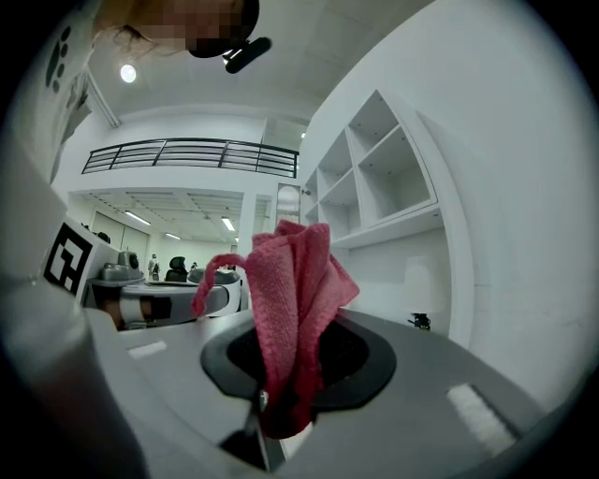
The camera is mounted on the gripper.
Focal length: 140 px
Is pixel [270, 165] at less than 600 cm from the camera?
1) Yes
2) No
1)
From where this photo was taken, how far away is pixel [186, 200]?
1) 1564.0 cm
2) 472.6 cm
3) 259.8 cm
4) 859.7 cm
3)
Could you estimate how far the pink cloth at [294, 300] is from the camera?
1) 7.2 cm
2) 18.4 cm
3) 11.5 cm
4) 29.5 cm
1)
